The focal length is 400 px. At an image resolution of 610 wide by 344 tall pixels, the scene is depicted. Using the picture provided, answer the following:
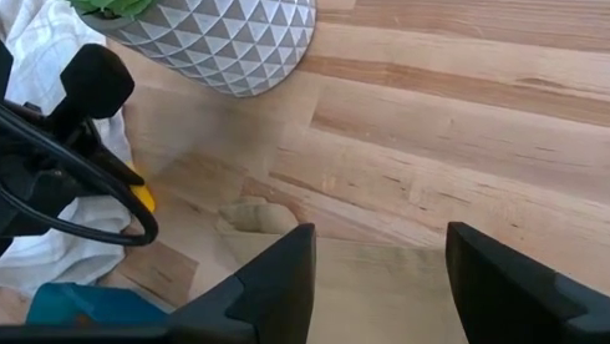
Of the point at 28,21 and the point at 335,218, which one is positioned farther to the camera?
the point at 28,21

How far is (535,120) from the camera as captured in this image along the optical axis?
0.238m

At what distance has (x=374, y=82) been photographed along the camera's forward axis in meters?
0.299

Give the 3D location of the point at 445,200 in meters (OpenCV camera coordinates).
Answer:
(0.092, 0.018, 0.256)

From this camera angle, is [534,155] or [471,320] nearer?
[471,320]

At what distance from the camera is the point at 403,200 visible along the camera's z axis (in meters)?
0.270

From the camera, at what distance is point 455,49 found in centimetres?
27.3

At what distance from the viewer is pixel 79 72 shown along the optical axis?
312mm

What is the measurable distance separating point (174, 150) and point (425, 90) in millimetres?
238

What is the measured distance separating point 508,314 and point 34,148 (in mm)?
296

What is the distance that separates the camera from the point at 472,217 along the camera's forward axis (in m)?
0.246

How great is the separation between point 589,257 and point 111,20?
309mm

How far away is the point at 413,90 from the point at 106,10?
0.661ft

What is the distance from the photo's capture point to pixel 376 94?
0.973 ft

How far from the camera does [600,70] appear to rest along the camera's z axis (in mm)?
225

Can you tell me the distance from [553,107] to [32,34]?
552 mm

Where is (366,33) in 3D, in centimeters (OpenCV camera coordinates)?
(4.9, -10.8, 31.1)

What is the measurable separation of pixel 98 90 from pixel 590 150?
336mm

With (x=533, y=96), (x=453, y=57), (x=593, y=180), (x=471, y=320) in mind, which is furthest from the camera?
(x=453, y=57)

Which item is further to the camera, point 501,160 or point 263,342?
point 501,160

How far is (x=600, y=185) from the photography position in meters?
0.214

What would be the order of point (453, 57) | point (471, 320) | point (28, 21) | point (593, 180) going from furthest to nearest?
point (28, 21) > point (453, 57) > point (593, 180) > point (471, 320)

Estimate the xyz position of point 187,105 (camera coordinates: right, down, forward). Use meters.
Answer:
(-0.109, -0.063, 0.394)
